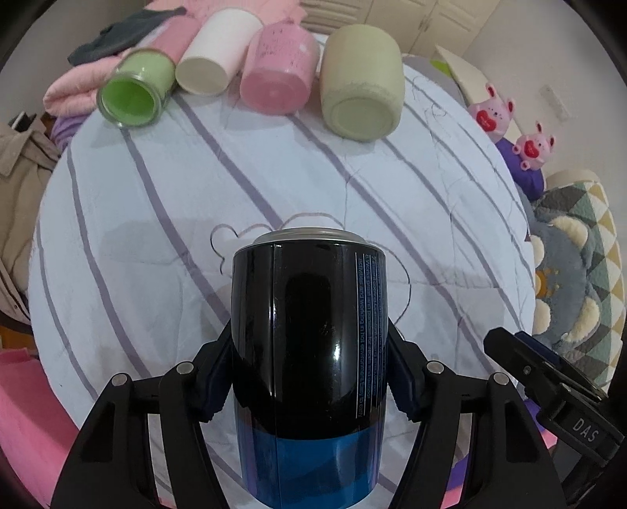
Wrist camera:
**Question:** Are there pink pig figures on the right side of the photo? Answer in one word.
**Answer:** Yes

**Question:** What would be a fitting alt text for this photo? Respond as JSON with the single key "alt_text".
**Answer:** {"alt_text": "A gripper holds a shiny black and blue cylinder above a round surface covered in white striped cloth, with a row of pastel containers behind it."}

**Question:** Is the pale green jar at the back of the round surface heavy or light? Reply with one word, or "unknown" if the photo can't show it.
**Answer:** Unknown

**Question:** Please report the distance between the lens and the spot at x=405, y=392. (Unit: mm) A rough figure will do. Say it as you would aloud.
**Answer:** seventy millimetres

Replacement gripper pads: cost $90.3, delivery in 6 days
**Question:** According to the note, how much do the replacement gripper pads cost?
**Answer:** The replacement gripper pads cost $90.3.

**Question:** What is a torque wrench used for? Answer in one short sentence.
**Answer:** It tightens a bolt or nut to a specific torque.

